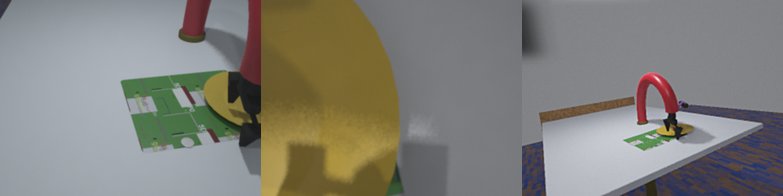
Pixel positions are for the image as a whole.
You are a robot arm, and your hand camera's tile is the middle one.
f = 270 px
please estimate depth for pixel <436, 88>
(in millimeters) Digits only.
166
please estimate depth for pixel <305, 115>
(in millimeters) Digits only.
163
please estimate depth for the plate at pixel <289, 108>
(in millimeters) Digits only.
164
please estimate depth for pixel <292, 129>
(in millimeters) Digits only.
163
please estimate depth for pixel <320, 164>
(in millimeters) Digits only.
159
